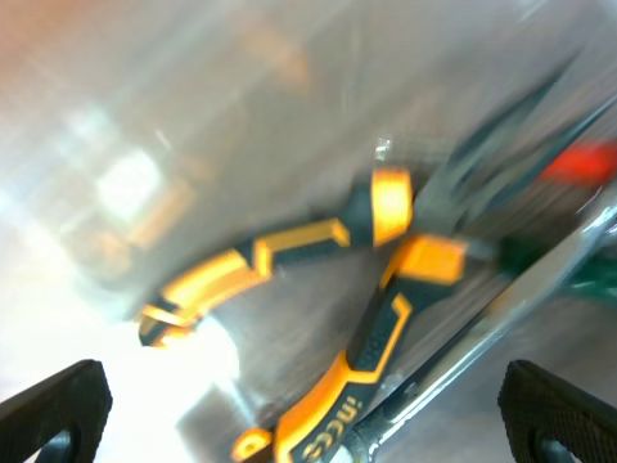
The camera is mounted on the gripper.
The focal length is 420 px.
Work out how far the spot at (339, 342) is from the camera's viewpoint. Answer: Along the camera's viewing axis, the spot at (339, 342) is 0.161 metres out.
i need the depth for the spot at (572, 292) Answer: Seen from the camera, the spot at (572, 292) lies at a depth of 0.150 metres.
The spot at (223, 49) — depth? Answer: The z-distance from the camera to the spot at (223, 49) is 0.169 metres.
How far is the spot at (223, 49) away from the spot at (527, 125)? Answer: Taking depth into account, the spot at (223, 49) and the spot at (527, 125) are 0.122 metres apart.
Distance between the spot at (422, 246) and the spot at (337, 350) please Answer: From the spot at (422, 246) to the spot at (337, 350) it is 0.053 metres.
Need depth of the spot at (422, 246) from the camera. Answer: The range from the camera to the spot at (422, 246) is 0.141 metres.
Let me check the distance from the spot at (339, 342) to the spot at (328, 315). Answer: A string stretched from the spot at (339, 342) to the spot at (328, 315) would measure 0.011 metres.
